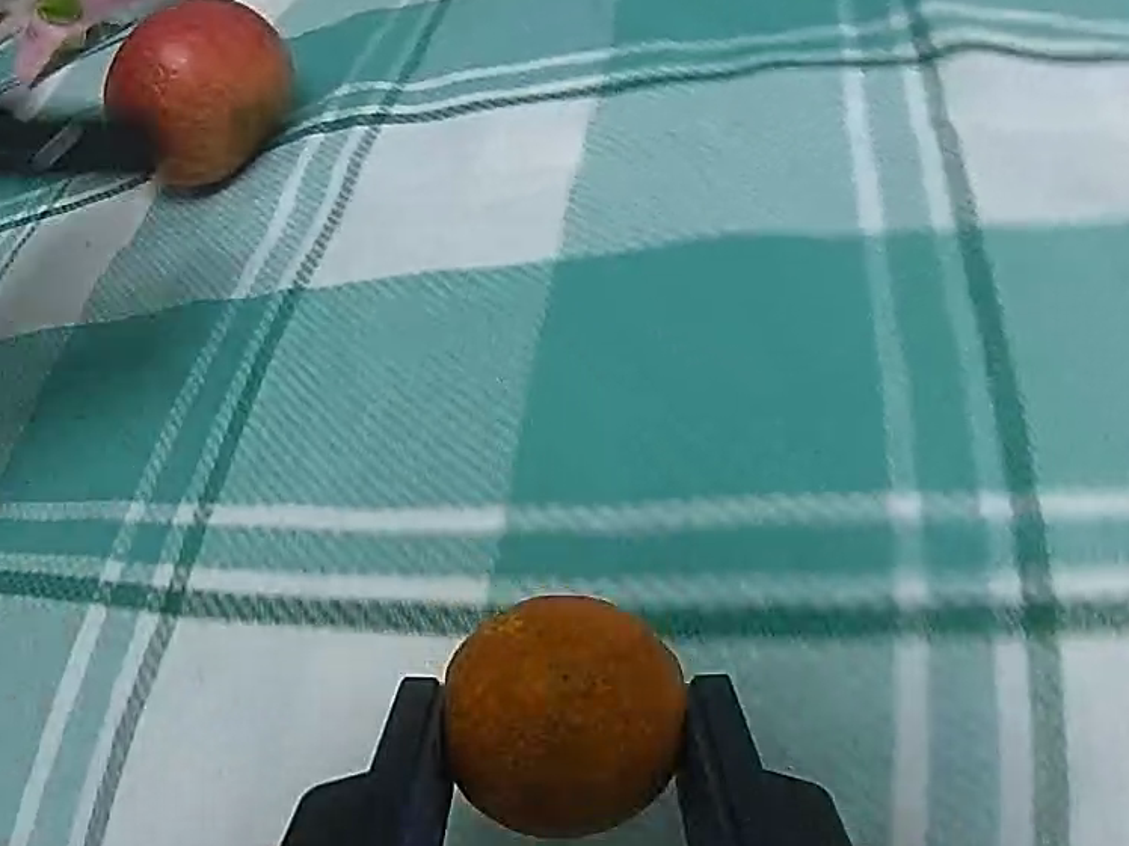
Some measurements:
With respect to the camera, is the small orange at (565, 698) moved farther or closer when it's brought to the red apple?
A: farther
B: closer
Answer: A
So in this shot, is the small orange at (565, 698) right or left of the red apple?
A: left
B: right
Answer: B
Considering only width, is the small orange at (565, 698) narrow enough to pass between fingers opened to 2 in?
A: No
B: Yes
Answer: B
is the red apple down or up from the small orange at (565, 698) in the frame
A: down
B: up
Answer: B
